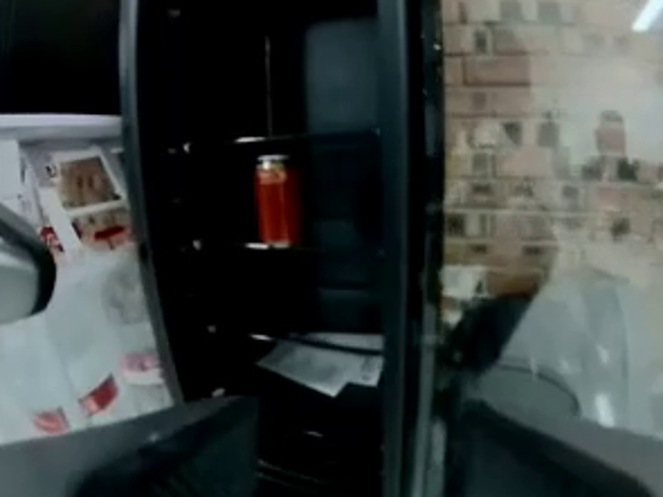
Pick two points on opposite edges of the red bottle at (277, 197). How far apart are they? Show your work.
Real size: about 11.5 cm
Edge pixels: (277, 156), (277, 246)
Apparent size = 246 - 156 = 90 px
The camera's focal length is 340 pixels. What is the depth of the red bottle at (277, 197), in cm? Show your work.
Distance from the camera = focal length * real size / apparent size = 340 * 11.5 / 90 = 43.4 cm
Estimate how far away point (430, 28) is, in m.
0.218
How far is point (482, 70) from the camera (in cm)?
59.1
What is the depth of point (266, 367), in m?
0.628
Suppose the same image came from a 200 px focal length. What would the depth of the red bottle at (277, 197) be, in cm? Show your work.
Distance from the camera = focal length * real size / apparent size = 200 * 11.5 / 90 = 25.6 cm
